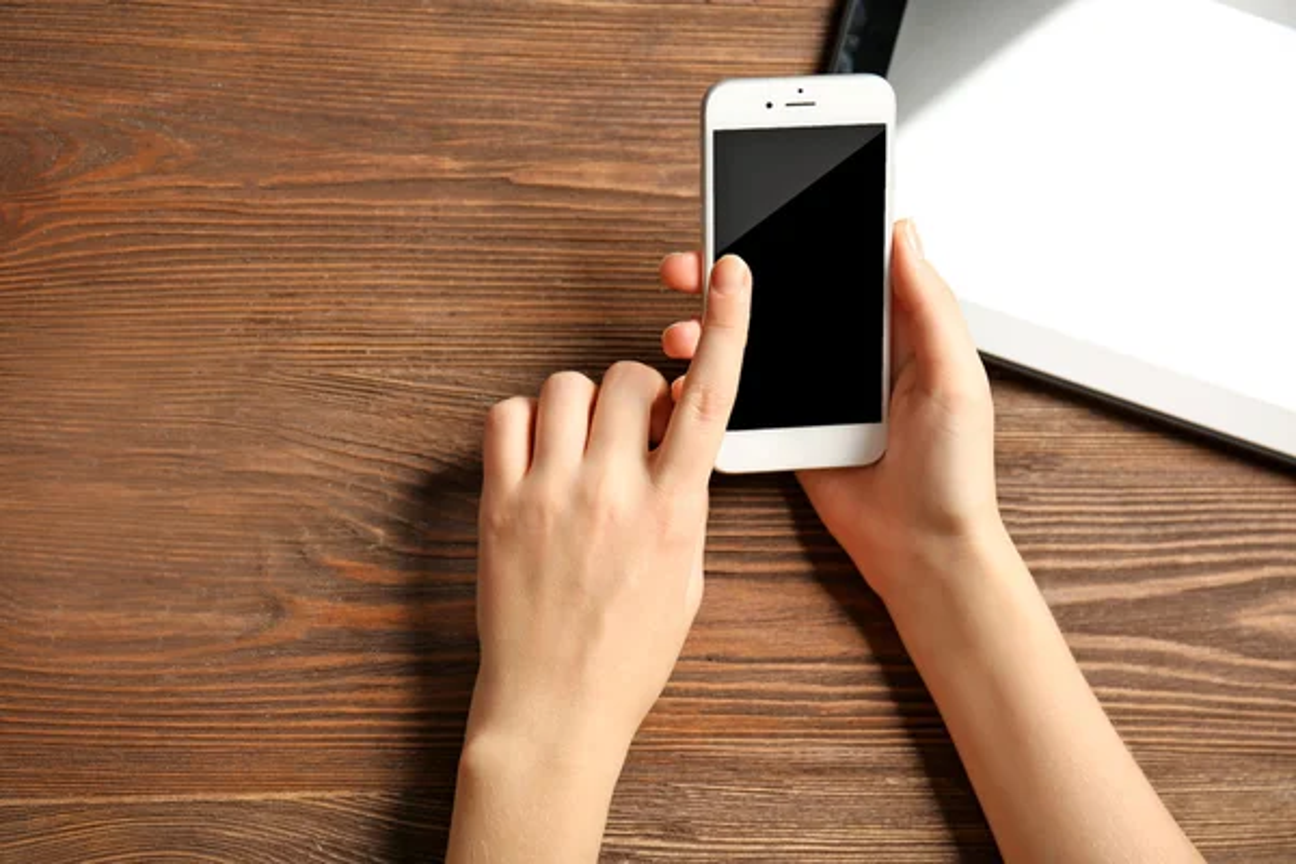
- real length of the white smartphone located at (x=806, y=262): 13.6 cm
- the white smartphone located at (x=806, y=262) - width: 6.4 cm
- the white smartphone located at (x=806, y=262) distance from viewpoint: 62.8 cm
